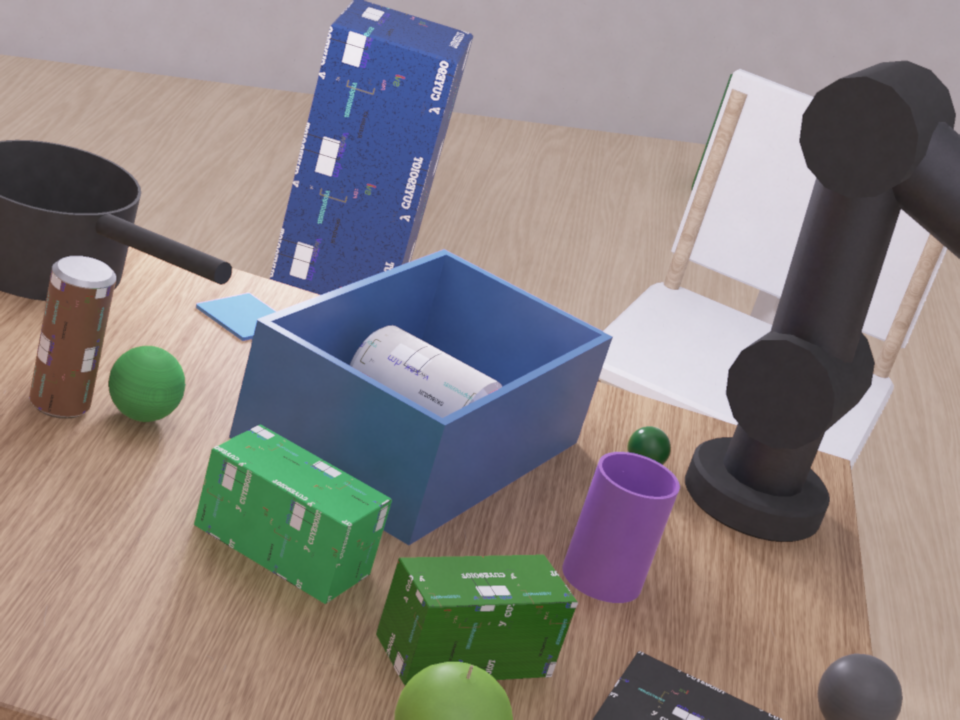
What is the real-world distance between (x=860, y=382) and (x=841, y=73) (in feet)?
12.93

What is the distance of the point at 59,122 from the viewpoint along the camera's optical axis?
4.15 metres

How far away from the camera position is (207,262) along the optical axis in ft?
5.20

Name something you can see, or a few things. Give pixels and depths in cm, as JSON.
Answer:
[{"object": "ball", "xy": [146, 383], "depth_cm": 150.8}]

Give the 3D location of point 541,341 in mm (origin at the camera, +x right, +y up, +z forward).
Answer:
(60, 18, 1716)

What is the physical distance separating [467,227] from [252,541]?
2.90 m

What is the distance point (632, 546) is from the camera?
147.0 centimetres

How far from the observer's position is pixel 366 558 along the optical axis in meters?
1.41

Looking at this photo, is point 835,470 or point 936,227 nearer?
point 936,227

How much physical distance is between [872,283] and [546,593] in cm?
46.3

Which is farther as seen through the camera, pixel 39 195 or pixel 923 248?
pixel 923 248

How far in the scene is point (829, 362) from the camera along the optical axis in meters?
1.59

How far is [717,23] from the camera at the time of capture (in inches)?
203.03

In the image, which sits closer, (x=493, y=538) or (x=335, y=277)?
(x=493, y=538)

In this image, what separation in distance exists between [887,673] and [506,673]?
0.995 ft

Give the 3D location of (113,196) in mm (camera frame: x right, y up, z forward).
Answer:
(-373, 166, 1797)

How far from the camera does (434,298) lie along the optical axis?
1.77 m

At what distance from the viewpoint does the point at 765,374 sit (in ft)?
5.29
